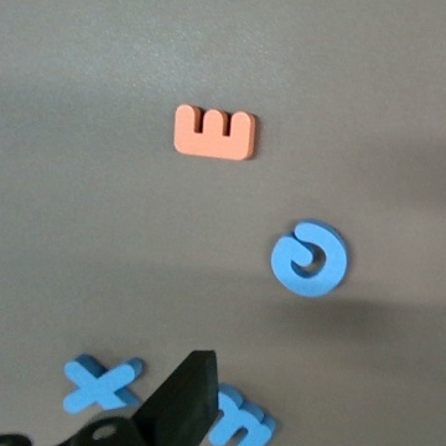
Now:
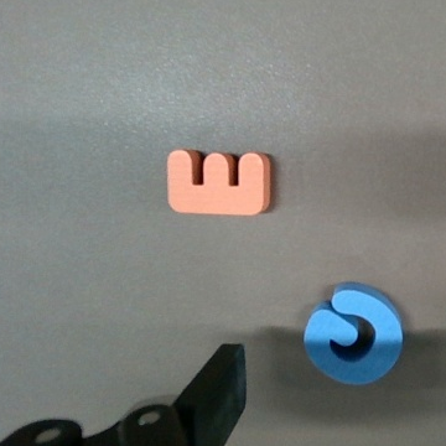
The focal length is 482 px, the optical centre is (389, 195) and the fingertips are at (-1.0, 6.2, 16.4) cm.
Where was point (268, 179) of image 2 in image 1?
[253, 133]
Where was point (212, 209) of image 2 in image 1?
[207, 153]
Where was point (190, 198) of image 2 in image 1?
[191, 143]
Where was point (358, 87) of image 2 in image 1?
[328, 69]
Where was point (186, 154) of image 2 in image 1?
[190, 108]
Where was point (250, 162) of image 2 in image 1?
[240, 120]
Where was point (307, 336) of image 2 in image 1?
[274, 257]
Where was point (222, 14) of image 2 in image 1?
[226, 2]
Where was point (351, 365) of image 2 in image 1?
[305, 280]
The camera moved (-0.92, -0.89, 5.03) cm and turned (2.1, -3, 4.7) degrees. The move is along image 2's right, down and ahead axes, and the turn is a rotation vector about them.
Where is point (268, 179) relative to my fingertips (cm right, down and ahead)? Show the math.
Match in image 1: (253, 133)
Lens distortion: small
Corrected for the turn = (253, 133) rotated by (-2.1, 3, -4.7) degrees = (276, 162)
Shift in y = 162 - 179 = -17 px
Pixels from centre = 162 - 195 = -33 px
Depth = (focal length * move down - pixels from centre * move ahead) / shift = (482 * (-0.89) - (-33) * 5.03) / (-17) = (-428.98 - (-165.99)) / (-17) = -262.99 / (-17) = 15.5 cm
Right of the camera = (x - centre x) * depth / focal length = (268 - 389) * 15.5 / 482 = -3.9 cm
Down from the camera = (y - centre y) * depth / focal length = (179 - 195) * 15.5 / 482 = -0.5 cm
Offset = (right, down, depth) - fingertips = (-3.9, -0.5, 15.5) - (-1.0, 6.2, 16.4) = (-2.9, -6.7, -0.9) cm
Is that point where the fingertips would close? no
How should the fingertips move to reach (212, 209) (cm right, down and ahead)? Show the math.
Match in image 1: (207, 153)
Lens distortion: small
Corrected for the turn = (207, 153) rotated by (-2.1, 3, -4.7) degrees = (234, 185)
Shift in y = 185 - 209 = -24 px
Pixels from centre = 185 - 195 = -10 px
Depth = (focal length * move down - pixels from centre * move ahead) / shift = (482 * (-0.89) - (-10) * 5.03) / (-24) = (-428.98 - (-50.3)) / (-24) = -378.68 / (-24) = 15.8 cm
Right of the camera = (x - centre x) * depth / focal length = (212 - 389) * 15.8 / 482 = -5.8 cm
Down from the camera = (y - centre y) * depth / focal length = (209 - 195) * 15.8 / 482 = 0.5 cm
Offset = (right, down, depth) - fingertips = (-5.8, 0.5, 15.8) - (-1.0, 6.2, 16.4) = (-4.8, -5.7, -0.6) cm
Is that point where the fingertips would close? no
